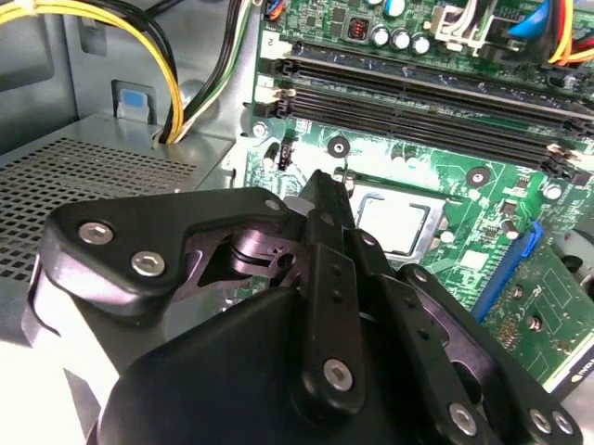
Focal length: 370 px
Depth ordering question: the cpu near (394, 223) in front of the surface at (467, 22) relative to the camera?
no

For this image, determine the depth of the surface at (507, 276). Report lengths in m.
0.209 metres

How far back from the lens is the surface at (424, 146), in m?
0.186 metres

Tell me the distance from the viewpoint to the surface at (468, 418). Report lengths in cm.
6.6 centimetres

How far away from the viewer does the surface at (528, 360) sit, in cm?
17.8 centimetres

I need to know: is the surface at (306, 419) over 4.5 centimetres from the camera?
yes

